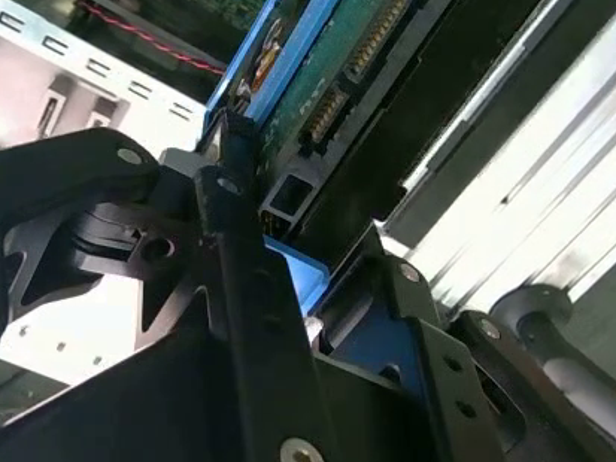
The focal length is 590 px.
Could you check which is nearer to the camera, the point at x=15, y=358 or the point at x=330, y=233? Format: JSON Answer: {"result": "point at x=330, y=233"}
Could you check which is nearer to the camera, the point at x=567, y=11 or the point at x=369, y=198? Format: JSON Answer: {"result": "point at x=369, y=198"}
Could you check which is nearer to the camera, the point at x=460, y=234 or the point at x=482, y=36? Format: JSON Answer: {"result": "point at x=482, y=36"}
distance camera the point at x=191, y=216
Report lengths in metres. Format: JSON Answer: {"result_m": 0.119}
